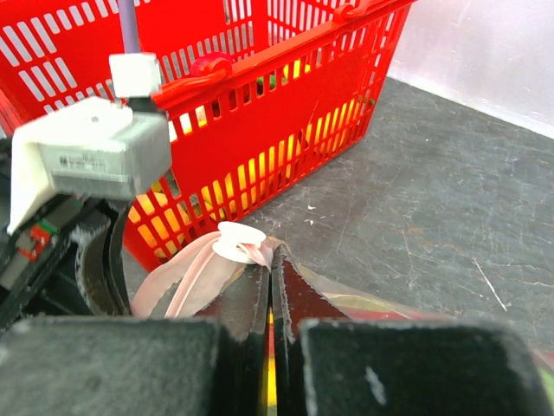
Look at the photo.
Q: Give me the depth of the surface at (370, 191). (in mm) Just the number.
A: 525
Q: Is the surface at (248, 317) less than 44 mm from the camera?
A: No
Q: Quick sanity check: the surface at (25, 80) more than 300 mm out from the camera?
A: Yes
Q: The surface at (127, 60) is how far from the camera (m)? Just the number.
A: 0.172
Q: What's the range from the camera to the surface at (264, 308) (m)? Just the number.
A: 0.087
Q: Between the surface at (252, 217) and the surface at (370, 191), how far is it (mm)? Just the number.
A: 169
